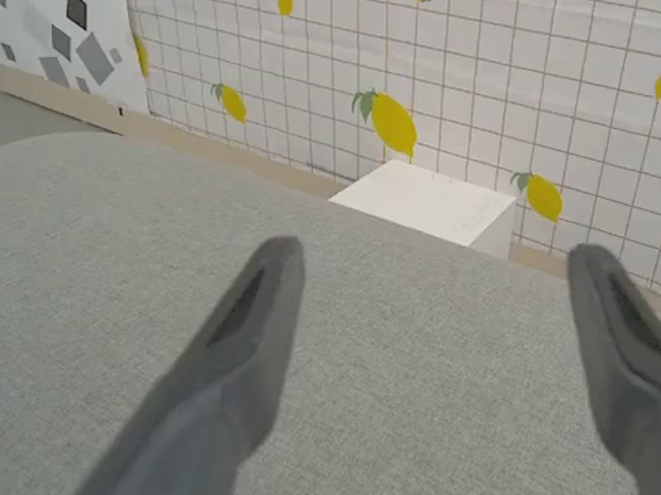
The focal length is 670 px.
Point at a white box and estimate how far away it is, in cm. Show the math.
Pixel: (407, 195)
Edge pixels: (360, 178), (512, 229)
Apparent size = √((512 - 360)² + (229 - 178)²) = 160 px
Real size ≈ 24.4 cm
Depth = focal length × real size / apparent size = 670 × 24.4 / 160 = 102.2 cm
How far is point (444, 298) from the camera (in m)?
0.40
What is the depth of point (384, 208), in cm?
95.0
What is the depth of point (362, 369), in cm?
33.9
